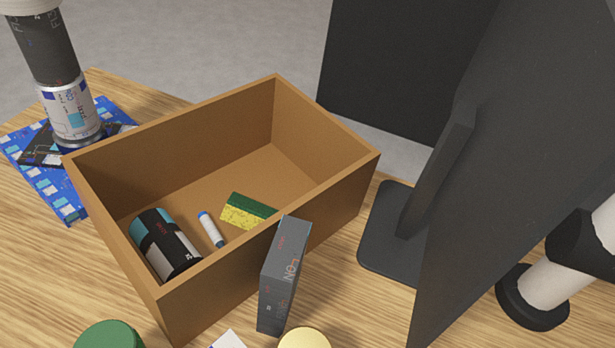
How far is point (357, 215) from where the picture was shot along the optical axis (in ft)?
2.38

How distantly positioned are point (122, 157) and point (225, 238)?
0.685ft

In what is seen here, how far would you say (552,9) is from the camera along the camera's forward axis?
14.15 inches

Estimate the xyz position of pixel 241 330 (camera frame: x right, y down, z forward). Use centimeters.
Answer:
(-9.7, 22.9, 56.0)

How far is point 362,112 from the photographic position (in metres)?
1.85

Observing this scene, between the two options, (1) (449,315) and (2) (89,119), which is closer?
(1) (449,315)

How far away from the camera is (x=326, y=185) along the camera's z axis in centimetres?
54.3

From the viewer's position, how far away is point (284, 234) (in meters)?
0.47

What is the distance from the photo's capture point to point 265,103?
73.0cm

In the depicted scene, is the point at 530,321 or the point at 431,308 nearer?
the point at 431,308

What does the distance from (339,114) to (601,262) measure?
4.924 feet

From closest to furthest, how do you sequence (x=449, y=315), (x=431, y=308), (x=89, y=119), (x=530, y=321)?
(x=449, y=315) → (x=431, y=308) → (x=530, y=321) → (x=89, y=119)

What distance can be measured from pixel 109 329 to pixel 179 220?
0.26 metres

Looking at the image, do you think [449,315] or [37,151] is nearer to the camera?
[449,315]

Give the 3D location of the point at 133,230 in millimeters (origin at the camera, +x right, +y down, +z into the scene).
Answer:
(-267, 87, 586)

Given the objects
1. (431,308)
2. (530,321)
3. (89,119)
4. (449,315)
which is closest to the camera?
(449,315)

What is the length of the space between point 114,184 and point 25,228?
0.18 meters

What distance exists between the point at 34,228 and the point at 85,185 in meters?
0.22

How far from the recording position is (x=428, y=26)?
58.08 inches

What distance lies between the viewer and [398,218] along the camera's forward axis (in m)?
0.72

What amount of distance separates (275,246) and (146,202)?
332mm

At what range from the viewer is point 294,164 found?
792 mm

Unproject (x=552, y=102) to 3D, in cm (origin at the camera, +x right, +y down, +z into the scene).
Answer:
(17.8, -5.2, 27.8)
